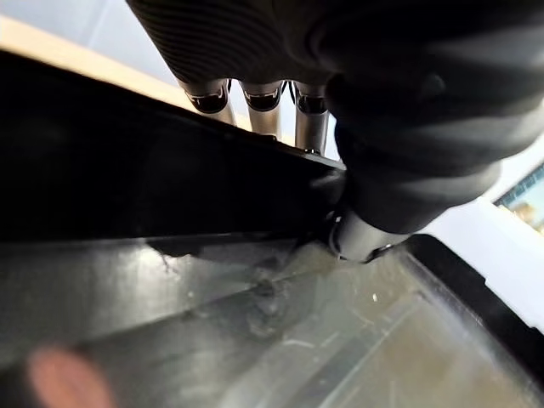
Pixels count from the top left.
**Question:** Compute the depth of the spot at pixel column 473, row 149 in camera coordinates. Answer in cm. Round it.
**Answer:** Estimated at 7 centimetres.

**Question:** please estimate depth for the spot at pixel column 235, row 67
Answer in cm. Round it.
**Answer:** Looks like 10 centimetres.

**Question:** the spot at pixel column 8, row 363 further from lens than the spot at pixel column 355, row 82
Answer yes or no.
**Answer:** Yes

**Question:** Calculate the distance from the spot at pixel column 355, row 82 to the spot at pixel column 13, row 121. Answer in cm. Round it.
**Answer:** roughly 9 centimetres

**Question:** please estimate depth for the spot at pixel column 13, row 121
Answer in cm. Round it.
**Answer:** 7 centimetres or so.

